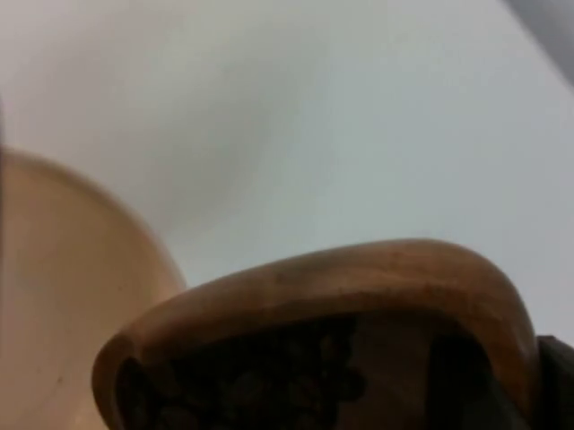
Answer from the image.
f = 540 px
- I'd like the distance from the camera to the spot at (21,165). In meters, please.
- 0.305 m
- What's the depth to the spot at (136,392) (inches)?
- 4.7 in
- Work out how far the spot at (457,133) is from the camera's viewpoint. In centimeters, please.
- 45.4 cm
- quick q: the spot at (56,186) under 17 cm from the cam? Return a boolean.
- false
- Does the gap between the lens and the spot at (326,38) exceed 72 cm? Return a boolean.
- false
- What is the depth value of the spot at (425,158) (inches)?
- 17.2 in
